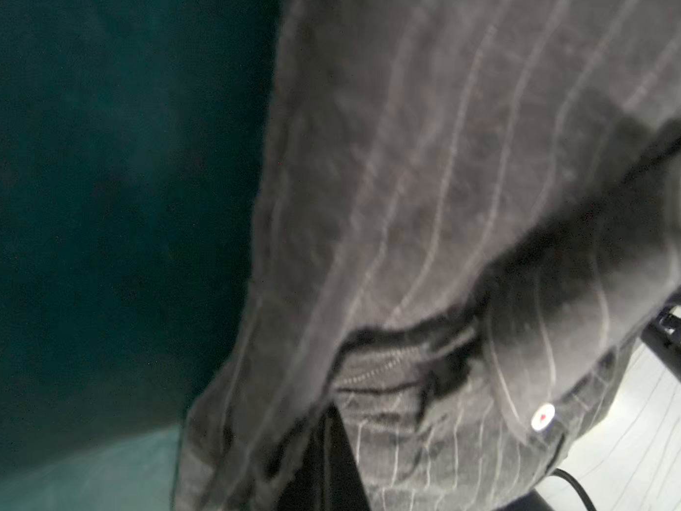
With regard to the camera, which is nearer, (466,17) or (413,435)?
(466,17)

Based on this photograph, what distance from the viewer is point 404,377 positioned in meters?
0.10

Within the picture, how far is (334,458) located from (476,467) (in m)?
0.09

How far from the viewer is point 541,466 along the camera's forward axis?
0.530ft

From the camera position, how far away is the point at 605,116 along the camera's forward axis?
0.214 feet

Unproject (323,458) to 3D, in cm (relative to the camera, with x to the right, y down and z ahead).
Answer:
(-0.4, 4.4, 7.7)

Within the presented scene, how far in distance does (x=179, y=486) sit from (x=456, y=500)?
0.11 m

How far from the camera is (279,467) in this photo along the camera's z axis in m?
0.09

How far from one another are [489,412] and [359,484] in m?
0.07

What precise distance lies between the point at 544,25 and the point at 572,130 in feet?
0.07

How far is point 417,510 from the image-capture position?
0.13 meters

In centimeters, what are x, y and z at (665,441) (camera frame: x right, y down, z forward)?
(49.3, 26.5, 54.1)

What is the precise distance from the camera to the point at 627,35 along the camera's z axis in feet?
0.19

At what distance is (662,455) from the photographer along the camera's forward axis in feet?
1.79

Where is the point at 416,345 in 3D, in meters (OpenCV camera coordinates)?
(0.022, 0.025, 0.101)

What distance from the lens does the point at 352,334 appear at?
0.09 m

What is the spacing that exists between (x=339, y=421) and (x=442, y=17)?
0.283 ft

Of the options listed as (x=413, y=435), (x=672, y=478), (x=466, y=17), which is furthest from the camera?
(x=672, y=478)

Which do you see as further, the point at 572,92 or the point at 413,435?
the point at 413,435

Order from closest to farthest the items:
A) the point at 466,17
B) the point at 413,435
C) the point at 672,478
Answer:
the point at 466,17 → the point at 413,435 → the point at 672,478

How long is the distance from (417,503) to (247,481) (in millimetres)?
74

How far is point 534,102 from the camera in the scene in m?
0.06
